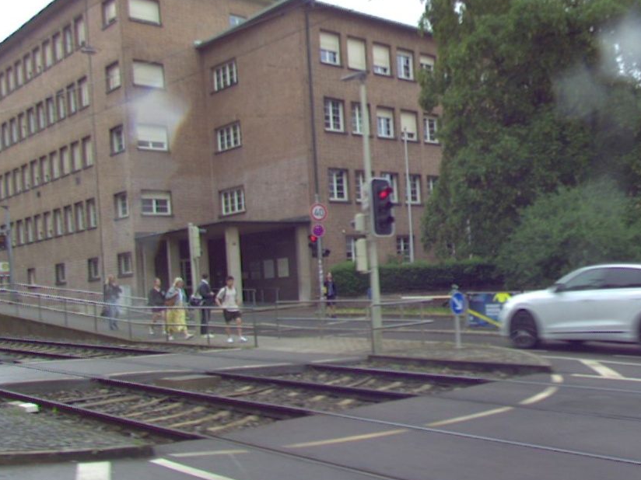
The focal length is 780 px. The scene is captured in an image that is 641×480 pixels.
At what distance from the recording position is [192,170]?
44.6 m

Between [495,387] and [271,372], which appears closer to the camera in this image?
[495,387]

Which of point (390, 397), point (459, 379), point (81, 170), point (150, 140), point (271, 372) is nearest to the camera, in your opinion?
point (390, 397)

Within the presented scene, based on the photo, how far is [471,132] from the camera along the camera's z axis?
2507 centimetres

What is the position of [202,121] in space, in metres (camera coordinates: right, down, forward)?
(-6.34, -6.35, 45.26)

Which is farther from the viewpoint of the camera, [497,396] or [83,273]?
[83,273]

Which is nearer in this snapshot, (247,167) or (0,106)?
(247,167)

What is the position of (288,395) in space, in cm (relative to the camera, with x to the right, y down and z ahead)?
(-43, 213, 1101)

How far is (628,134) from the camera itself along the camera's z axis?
23.9 metres

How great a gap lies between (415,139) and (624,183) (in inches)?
771

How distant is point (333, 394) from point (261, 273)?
100 ft

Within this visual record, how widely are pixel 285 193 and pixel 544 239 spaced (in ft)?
66.2

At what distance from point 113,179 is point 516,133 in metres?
26.0

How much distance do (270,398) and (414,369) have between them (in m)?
2.43

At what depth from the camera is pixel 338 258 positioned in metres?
38.6

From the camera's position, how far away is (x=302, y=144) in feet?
125

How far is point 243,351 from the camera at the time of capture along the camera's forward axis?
54.8 ft

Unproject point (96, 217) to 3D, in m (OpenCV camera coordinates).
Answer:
(-12.16, -1.11, 45.90)

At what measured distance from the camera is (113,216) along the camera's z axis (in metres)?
44.1

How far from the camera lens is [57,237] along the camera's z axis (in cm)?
5056

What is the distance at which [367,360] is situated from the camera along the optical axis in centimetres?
1384

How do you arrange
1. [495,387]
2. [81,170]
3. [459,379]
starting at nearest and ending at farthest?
[495,387]
[459,379]
[81,170]

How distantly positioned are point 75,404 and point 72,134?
39.8 m
